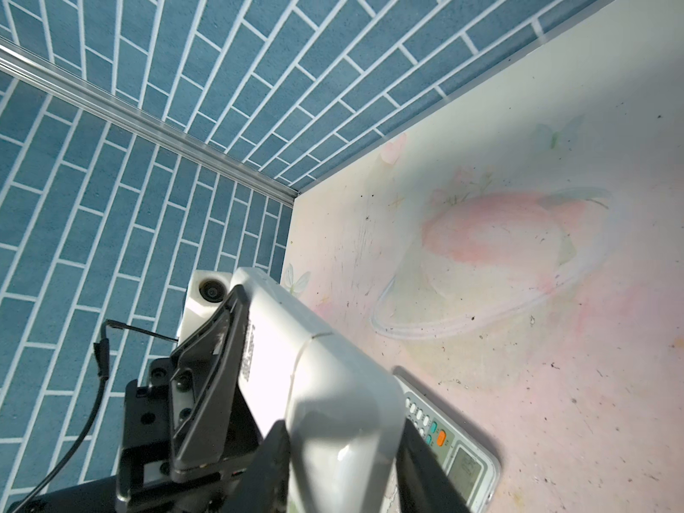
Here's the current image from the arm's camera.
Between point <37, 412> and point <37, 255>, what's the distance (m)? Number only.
0.225
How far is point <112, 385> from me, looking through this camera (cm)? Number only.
48.6
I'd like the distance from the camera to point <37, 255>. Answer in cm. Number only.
45.4
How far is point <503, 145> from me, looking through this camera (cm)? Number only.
33.0
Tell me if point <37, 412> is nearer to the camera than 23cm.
Nope.
